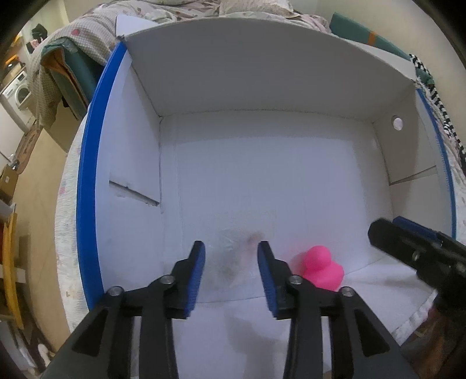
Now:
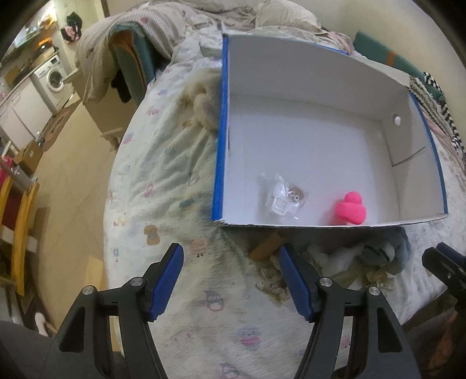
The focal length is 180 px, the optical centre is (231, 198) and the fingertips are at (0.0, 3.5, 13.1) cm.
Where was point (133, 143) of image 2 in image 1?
[67, 195]
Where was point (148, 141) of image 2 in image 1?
[76, 194]
